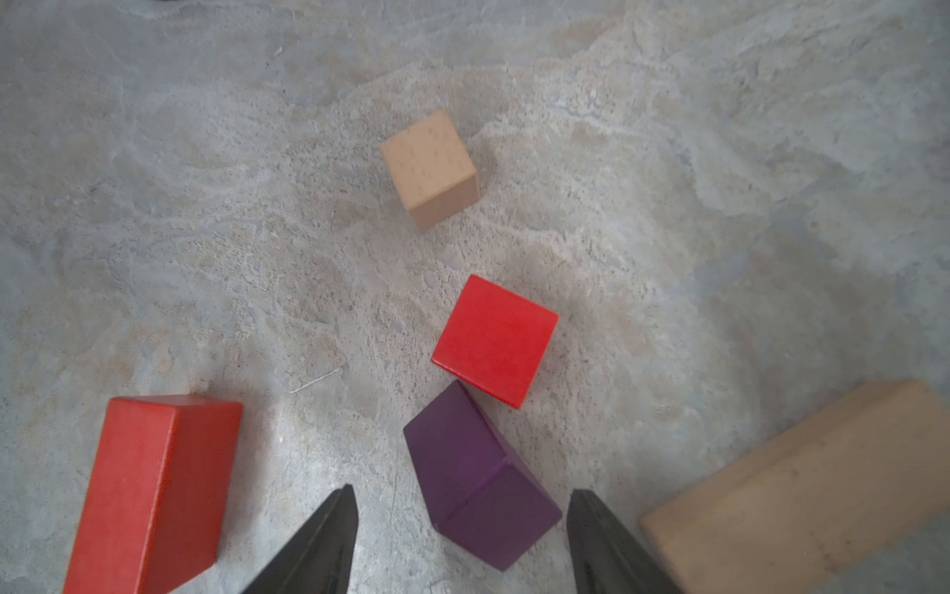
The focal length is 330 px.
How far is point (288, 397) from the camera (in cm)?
13.9
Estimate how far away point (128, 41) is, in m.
0.187
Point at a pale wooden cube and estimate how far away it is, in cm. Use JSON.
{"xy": [432, 170], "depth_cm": 12.5}
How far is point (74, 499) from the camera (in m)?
0.145
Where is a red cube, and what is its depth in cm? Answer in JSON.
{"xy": [494, 339], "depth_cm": 10.3}
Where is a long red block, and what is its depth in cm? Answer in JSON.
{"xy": [154, 494], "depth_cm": 10.9}
